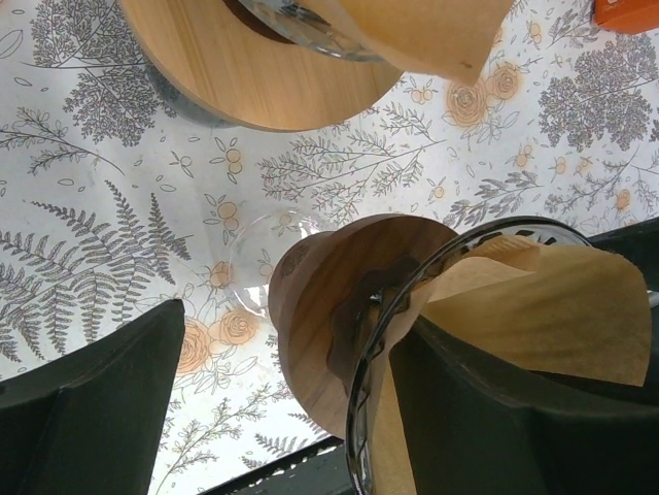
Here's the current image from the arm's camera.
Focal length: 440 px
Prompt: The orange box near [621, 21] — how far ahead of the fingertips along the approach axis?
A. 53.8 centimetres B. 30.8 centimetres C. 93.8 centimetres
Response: B

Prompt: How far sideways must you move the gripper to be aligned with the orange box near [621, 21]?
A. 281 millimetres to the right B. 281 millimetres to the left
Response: A

